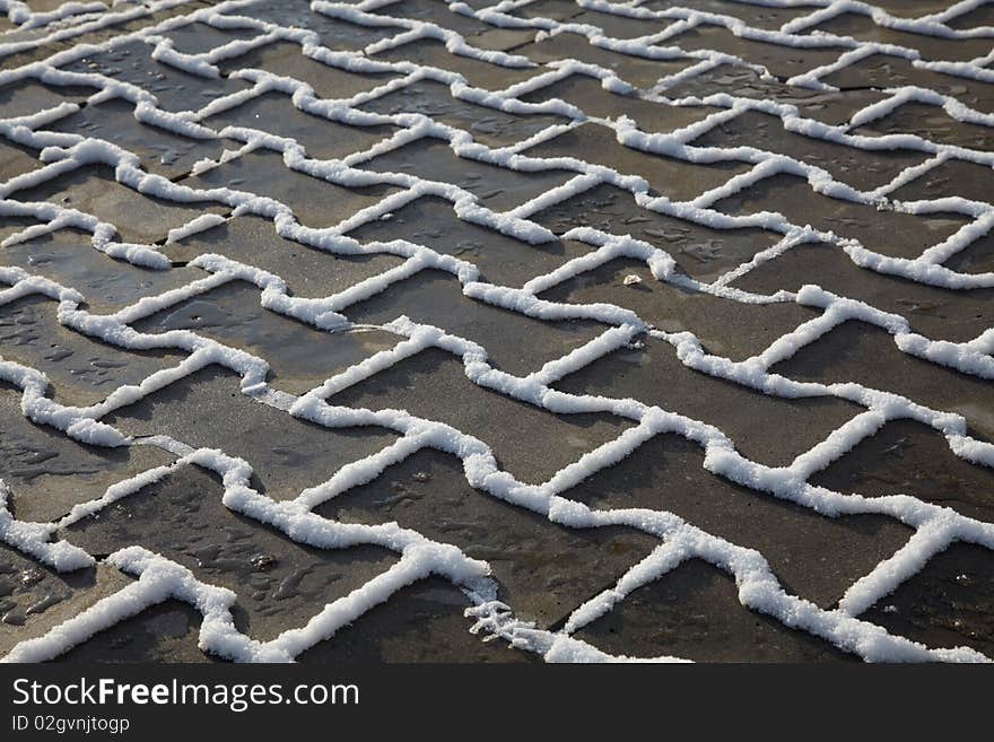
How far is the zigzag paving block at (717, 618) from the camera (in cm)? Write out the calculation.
Edge pixels: (575, 635), (857, 660)
Actual size: about 37.4 cm
Apparent size = sqrt((857 - 575)^2 + (660 - 635)^2) = 283 px
Focal length: about 1400 px
Distance = focal length * actual size / apparent size = 1400 * 37.4 / 283 = 185.0 cm
